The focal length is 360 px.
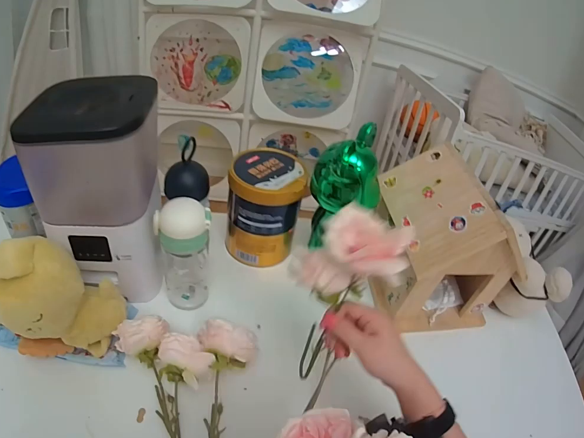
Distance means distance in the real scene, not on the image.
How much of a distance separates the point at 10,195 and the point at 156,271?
0.272 metres

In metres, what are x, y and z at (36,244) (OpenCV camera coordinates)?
(-0.315, 0.025, 0.368)

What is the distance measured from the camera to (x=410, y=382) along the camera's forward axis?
0.333 m

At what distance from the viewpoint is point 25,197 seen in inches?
17.27

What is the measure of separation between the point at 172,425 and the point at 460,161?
1.947 feet

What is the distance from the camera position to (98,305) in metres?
0.430

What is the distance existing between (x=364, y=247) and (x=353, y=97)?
140.6 centimetres

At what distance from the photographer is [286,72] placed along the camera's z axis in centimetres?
150.0

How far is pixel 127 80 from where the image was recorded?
0.433 meters

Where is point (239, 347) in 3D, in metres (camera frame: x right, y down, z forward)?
(-0.070, 0.172, 0.464)

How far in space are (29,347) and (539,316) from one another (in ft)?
3.167

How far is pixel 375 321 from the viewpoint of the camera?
0.352 m

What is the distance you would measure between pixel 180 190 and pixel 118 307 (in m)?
0.208

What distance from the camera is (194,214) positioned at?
0.464m

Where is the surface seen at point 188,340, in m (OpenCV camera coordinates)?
(-0.137, 0.161, 0.451)

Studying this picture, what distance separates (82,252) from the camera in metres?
0.459

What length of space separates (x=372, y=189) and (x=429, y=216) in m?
0.101

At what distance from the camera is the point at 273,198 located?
21.84 inches
